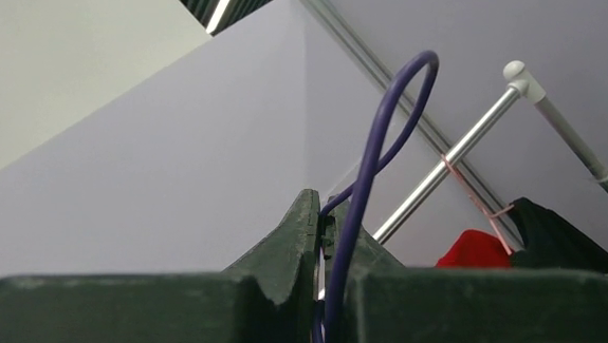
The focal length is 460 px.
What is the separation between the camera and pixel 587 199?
2.823ft

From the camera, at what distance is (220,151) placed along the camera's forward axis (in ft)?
2.583

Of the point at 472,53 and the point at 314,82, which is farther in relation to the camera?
the point at 314,82

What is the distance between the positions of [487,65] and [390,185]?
0.294 metres

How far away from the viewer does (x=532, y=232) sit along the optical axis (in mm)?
649

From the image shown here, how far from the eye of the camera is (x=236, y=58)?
85.1cm

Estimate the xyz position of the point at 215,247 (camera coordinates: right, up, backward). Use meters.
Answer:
(-0.139, -0.119, -0.735)

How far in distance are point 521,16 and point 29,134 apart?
2.721 feet

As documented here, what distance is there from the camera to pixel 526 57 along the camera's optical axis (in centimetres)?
76.7

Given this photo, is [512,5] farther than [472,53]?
No

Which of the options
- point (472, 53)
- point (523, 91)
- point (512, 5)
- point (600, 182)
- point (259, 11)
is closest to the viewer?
point (523, 91)

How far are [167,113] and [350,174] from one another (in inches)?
13.81

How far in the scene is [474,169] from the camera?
0.997 meters

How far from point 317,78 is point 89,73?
1.374 feet

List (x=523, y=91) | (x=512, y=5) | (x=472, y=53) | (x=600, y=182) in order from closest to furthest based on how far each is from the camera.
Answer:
(x=523, y=91) < (x=600, y=182) < (x=512, y=5) < (x=472, y=53)

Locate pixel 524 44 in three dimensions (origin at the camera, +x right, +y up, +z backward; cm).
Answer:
(38.1, 21.9, -75.6)

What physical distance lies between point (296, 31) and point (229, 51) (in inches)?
6.26

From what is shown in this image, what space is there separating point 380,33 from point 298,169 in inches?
13.58

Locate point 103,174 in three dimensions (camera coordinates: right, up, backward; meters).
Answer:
(-0.300, -0.004, -0.700)

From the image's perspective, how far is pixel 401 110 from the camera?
3.201 ft

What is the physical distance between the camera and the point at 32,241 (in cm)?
63.7

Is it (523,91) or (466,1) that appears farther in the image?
(466,1)

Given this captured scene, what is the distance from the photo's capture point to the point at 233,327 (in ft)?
0.118
